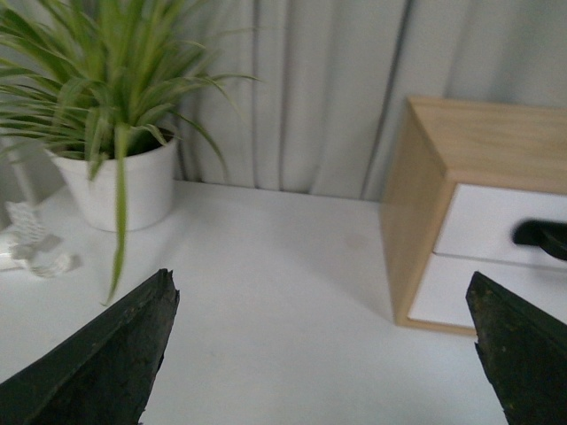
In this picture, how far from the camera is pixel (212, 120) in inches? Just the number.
24.5
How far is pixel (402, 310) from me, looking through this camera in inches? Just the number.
16.2
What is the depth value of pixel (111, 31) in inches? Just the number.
16.9
